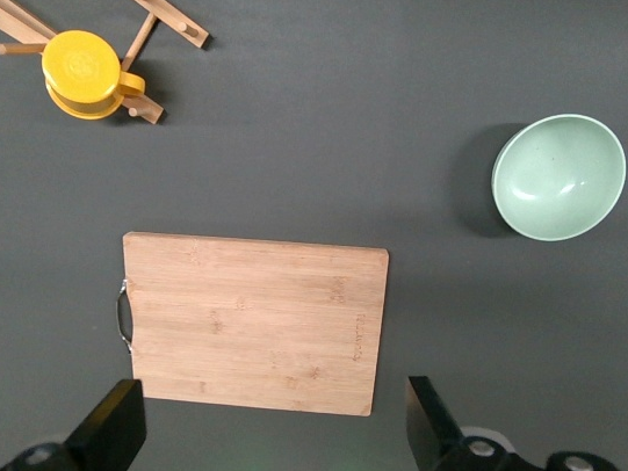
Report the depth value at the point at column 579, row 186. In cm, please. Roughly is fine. Approximately 51 cm
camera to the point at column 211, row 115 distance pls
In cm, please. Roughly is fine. Approximately 52 cm
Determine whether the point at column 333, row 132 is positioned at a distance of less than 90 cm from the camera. Yes
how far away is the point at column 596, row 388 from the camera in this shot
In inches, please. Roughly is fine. Approximately 24 in
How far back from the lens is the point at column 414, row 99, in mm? Approximately 508 mm
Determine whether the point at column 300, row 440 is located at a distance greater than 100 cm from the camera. No
